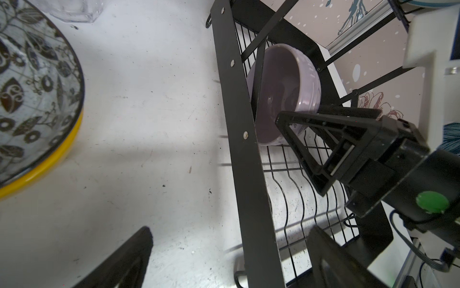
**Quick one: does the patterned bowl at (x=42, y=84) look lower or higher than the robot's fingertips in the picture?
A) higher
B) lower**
A) higher

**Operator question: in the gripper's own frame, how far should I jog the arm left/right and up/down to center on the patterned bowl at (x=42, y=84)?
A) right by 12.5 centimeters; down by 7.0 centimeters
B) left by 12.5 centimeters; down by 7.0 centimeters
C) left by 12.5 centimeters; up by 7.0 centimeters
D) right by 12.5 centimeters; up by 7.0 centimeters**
C) left by 12.5 centimeters; up by 7.0 centimeters

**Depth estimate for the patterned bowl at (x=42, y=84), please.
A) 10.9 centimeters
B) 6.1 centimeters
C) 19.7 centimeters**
A) 10.9 centimeters

